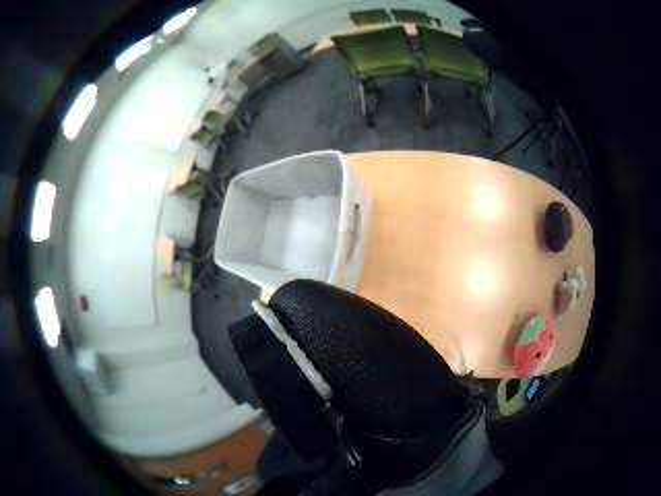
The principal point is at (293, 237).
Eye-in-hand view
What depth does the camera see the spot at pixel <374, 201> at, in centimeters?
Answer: 33.4 cm
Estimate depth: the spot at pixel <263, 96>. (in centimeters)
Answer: 220.6 cm
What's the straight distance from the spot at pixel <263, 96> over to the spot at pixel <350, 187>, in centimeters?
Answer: 321.3 cm
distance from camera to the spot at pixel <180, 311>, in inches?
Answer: 89.2 in
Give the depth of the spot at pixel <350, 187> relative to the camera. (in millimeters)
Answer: 209 mm
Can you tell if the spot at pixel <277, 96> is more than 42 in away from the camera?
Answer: yes
